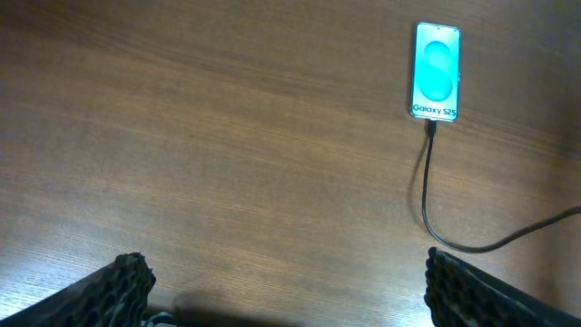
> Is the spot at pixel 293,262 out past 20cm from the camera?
Yes
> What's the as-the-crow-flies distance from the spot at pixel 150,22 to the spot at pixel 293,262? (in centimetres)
38.4
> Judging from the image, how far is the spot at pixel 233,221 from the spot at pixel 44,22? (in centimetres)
37.1
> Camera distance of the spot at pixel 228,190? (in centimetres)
39.1
